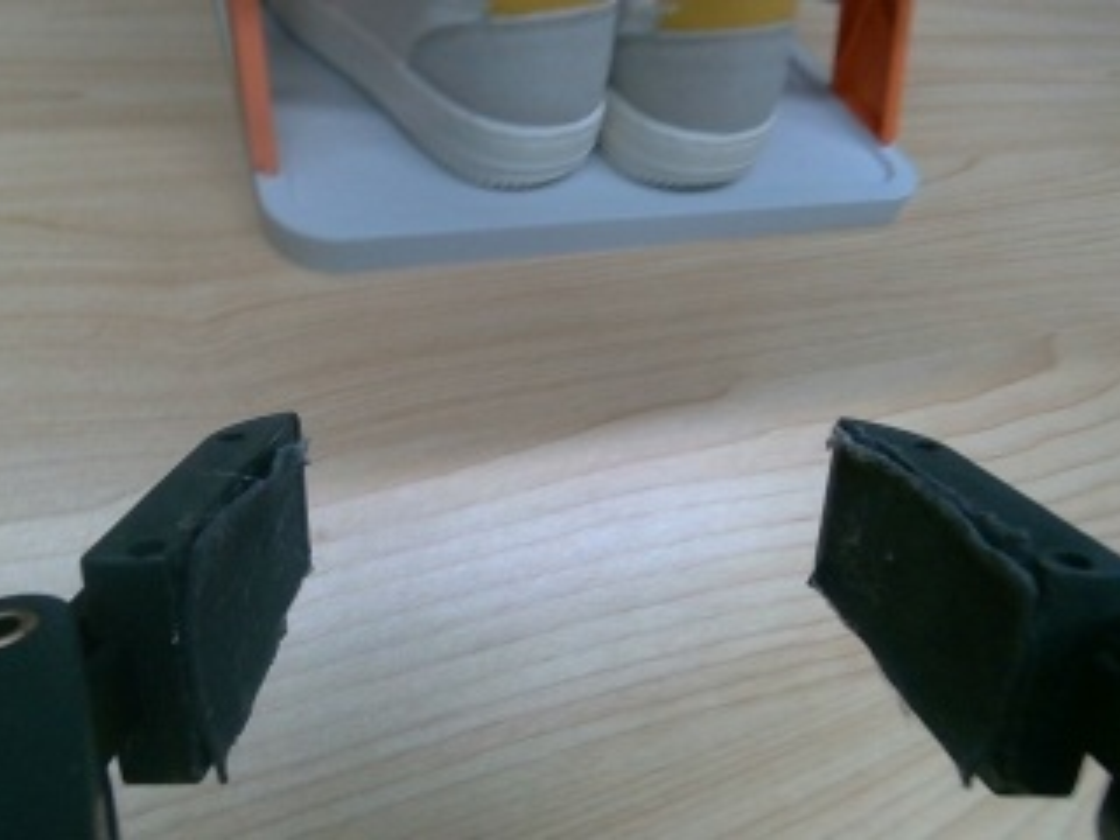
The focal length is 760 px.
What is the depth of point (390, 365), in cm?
20.2
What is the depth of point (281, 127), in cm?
23.7
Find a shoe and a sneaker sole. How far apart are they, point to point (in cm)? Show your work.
Shoe: pixel (698, 78), depth ≈ 22.3 cm
Sneaker sole: pixel (677, 159), depth ≈ 24.1 cm
Offset in the image plane ≈ 1.8 cm
Depth offset = 24.1 - 22.3 = 1.8 cm
Total distance = sqrt(offset in the image plane^2 + depth offset^2) = sqrt(1.8^2 + 1.8^2) = 2.5 cm
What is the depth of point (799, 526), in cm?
19.5
